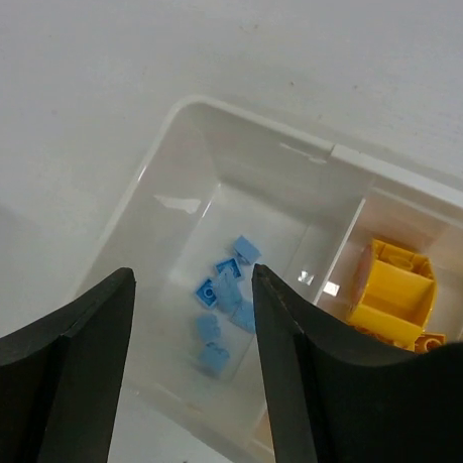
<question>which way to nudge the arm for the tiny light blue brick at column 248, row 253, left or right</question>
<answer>right</answer>
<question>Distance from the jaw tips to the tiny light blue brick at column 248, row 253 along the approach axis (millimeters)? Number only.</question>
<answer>71</answer>
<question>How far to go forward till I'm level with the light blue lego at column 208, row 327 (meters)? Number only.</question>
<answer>0.033</answer>
